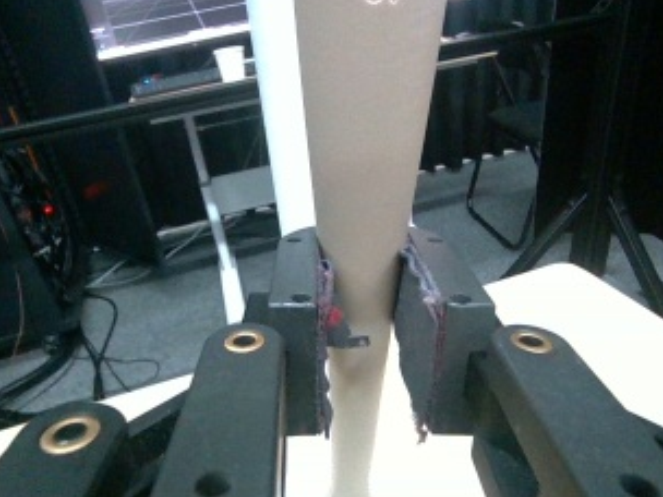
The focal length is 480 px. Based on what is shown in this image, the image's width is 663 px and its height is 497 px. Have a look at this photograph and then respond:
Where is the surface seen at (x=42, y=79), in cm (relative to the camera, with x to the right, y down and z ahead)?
(-94.8, -55.4, 151.8)

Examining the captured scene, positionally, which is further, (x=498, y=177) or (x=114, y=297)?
(x=498, y=177)

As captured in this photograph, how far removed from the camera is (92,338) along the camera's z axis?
1489 mm

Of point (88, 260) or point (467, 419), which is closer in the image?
point (467, 419)

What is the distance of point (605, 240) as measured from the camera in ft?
4.44

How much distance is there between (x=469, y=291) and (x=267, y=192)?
60.11 inches

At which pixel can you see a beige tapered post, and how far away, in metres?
(367, 155), 0.080 metres

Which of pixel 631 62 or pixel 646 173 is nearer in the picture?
pixel 631 62

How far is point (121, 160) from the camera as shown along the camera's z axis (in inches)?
62.30

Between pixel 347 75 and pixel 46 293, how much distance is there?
61.15 inches

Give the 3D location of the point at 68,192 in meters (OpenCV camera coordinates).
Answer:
(-1.004, -0.212, 1.771)

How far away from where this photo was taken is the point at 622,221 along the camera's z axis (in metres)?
1.24

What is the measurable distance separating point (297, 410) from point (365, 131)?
49 mm

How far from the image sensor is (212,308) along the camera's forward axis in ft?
5.10

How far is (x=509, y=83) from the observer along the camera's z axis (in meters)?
1.95

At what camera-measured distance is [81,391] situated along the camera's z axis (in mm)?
1295

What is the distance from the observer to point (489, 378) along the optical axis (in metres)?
0.07

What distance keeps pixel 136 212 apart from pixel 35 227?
0.32 meters
